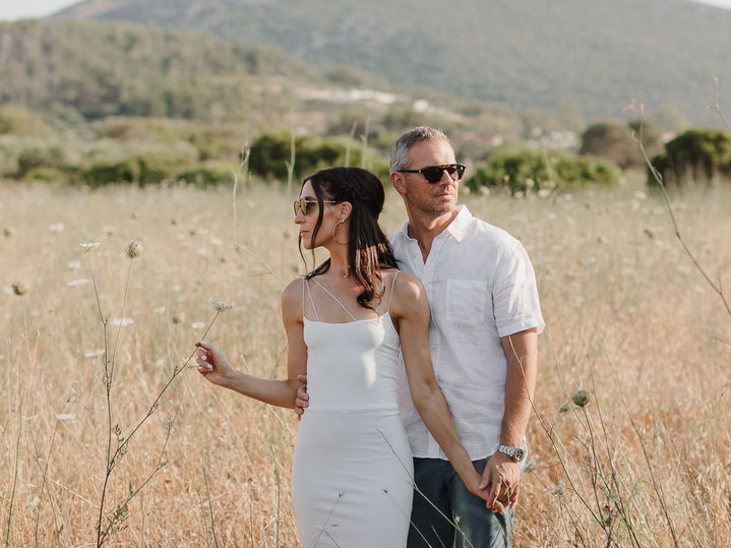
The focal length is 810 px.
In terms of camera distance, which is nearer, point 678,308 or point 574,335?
point 574,335

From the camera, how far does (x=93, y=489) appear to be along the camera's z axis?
120 inches

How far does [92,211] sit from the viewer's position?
993 cm

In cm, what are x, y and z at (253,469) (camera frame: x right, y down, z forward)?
(-47, 81, 336)

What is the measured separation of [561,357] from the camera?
4.49 meters

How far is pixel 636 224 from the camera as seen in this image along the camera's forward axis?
26.3ft

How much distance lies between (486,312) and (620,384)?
1635 mm

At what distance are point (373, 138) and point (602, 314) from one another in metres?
29.5

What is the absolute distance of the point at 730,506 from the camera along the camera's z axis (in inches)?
129

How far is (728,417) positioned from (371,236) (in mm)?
2242

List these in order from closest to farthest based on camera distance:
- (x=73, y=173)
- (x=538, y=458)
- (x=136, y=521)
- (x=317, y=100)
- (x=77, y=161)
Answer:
(x=136, y=521) → (x=538, y=458) → (x=73, y=173) → (x=77, y=161) → (x=317, y=100)

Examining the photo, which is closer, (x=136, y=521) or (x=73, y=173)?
(x=136, y=521)

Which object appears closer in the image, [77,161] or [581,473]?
[581,473]

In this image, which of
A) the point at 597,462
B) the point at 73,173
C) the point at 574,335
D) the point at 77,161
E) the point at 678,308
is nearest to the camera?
the point at 597,462

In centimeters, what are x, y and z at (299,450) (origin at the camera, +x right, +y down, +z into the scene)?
(-20, 52, 239)

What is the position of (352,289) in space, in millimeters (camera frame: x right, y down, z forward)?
(-40, 45, 2418)

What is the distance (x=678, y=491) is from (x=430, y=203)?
1.41m

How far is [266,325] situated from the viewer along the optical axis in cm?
455

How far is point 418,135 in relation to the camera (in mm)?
2536

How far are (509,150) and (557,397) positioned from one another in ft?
38.9

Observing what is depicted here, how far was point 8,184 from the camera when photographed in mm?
16270

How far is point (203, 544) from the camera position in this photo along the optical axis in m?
2.90

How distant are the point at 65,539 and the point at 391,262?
140 cm
